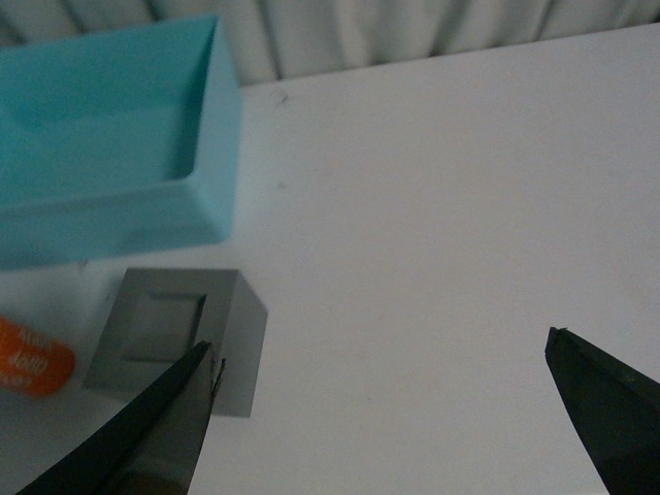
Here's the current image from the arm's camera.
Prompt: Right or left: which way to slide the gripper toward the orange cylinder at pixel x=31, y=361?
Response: Easy: left.

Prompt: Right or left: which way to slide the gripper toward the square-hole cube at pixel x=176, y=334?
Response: Easy: left.

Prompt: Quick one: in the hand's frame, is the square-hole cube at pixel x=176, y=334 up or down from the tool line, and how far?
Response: It's 12.2 centimetres down.

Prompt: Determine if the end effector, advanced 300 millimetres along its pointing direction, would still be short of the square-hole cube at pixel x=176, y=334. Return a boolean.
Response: False

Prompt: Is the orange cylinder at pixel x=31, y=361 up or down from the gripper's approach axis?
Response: Move down.

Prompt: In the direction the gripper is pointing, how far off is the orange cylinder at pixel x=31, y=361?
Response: Around 15.4 centimetres to go.

